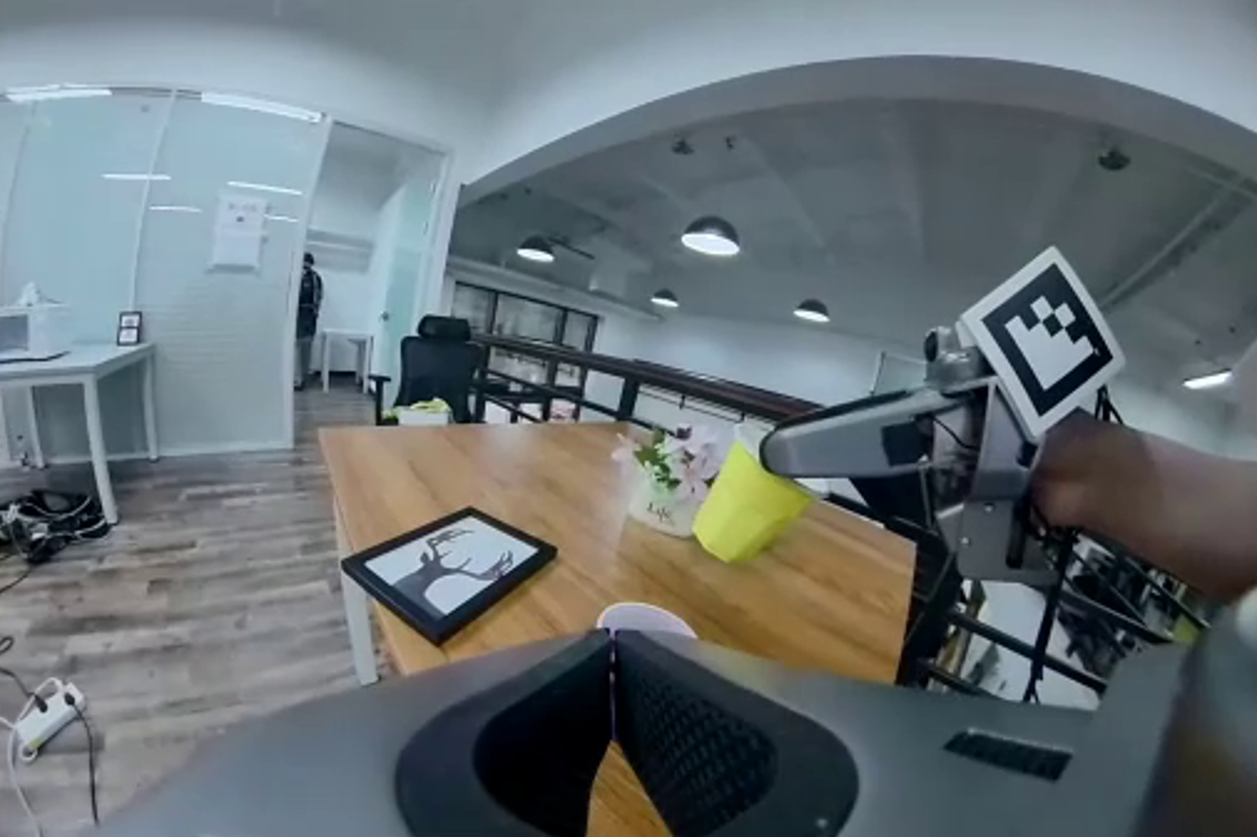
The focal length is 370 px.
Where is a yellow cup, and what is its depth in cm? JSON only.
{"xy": [752, 504], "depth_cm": 21.7}
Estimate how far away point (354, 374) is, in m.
4.465
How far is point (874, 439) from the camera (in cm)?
16.0
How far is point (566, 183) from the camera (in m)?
4.336
